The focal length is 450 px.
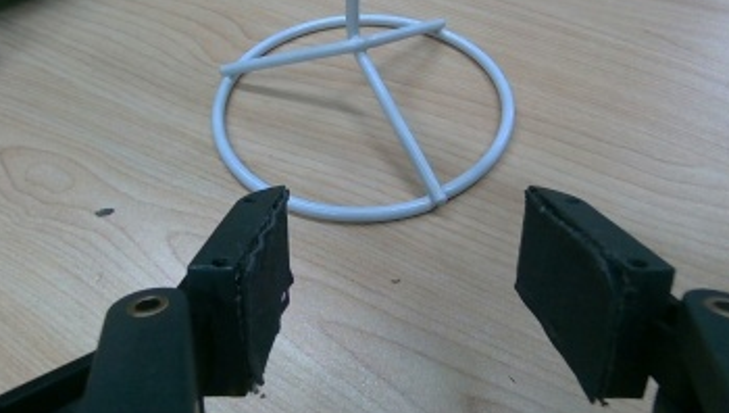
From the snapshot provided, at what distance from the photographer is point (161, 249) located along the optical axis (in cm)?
16.5

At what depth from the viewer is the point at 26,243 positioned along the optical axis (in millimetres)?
167

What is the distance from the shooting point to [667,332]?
0.223 feet

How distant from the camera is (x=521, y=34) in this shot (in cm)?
24.0

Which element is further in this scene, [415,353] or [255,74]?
[255,74]

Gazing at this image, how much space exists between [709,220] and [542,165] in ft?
0.203

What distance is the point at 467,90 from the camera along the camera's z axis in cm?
21.3

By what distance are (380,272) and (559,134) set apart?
0.103 metres

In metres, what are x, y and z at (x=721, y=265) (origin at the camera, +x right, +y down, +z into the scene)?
(0.123, 0.020, 0.155)

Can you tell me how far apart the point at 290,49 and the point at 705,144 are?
0.648 feet

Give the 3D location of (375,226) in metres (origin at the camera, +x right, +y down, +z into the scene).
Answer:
(0.004, 0.007, 0.168)

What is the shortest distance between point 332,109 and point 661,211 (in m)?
0.140

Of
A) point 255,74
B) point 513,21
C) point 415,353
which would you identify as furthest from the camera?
point 513,21

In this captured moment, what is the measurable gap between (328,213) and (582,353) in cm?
10.5

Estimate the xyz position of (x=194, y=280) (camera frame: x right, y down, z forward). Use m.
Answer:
(-0.026, 0.011, 0.070)

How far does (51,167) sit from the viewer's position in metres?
0.190

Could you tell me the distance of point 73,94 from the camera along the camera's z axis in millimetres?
218

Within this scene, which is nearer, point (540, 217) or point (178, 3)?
point (540, 217)

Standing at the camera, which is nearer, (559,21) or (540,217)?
(540,217)

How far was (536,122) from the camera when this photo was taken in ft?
0.655

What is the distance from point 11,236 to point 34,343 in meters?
0.049

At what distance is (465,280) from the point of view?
15.4 centimetres

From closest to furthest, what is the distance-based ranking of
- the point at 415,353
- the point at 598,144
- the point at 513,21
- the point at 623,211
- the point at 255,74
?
the point at 415,353 < the point at 623,211 < the point at 598,144 < the point at 255,74 < the point at 513,21
